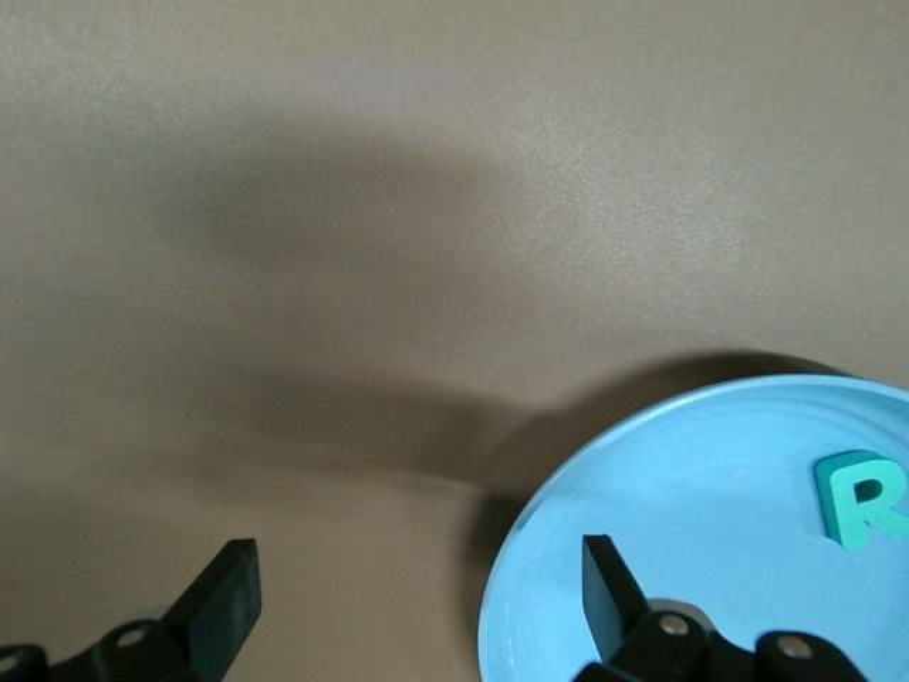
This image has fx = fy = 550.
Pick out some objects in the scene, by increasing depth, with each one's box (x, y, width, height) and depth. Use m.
teal letter R: [815, 450, 94, 101]; 0.198 m
blue plate: [479, 375, 430, 307]; 0.201 m

